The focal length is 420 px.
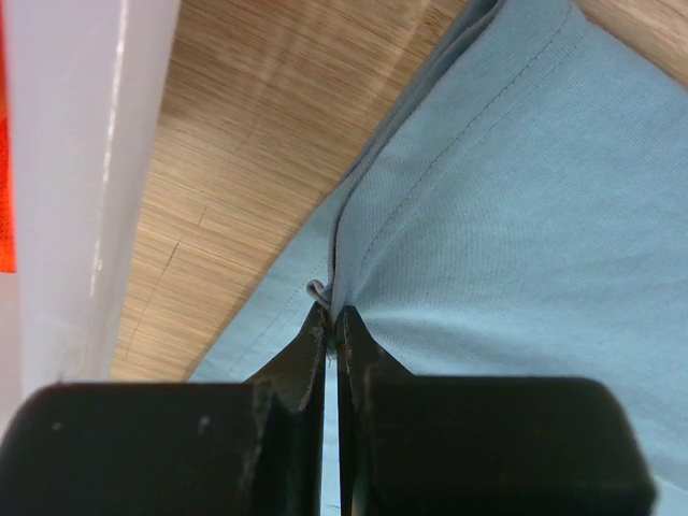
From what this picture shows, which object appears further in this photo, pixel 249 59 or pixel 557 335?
pixel 557 335

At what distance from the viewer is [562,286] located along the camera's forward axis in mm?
170

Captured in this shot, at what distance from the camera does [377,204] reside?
155 millimetres

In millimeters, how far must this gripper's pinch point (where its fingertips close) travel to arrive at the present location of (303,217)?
44

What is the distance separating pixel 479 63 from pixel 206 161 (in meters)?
0.10

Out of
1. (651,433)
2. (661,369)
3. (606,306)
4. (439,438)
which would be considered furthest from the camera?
(651,433)

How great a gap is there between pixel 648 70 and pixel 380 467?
0.15 meters

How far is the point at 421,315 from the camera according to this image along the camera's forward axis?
176mm

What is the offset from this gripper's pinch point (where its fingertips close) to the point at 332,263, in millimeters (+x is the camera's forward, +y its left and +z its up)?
(21, 2, 17)

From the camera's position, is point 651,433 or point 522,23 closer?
point 522,23

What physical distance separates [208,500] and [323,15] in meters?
0.13

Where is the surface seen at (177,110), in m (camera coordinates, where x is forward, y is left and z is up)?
(0.148, 0.059, 0.053)

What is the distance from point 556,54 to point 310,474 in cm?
13.0

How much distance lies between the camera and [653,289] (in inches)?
6.68

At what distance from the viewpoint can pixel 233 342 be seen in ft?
0.73

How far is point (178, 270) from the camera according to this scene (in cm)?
19.5

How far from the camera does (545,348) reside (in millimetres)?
189

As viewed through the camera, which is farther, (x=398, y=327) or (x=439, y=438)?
(x=398, y=327)

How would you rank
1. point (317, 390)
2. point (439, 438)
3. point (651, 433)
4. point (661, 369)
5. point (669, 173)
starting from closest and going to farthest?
point (439, 438) < point (317, 390) < point (669, 173) < point (661, 369) < point (651, 433)

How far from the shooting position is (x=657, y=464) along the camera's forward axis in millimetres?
239

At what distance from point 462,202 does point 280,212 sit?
0.07 metres

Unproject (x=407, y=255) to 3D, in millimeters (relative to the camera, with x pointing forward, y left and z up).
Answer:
(162, -24, 2)

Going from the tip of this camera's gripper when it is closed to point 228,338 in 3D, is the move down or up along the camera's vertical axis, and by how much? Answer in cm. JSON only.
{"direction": "down", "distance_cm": 2.2}

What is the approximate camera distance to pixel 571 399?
3.4cm

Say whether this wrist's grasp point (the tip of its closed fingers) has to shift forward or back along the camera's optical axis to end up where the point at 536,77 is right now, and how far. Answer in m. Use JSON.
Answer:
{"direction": "back", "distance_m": 0.021}

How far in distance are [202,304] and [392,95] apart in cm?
13.4

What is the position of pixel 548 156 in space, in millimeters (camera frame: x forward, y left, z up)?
(141, -69, 35)
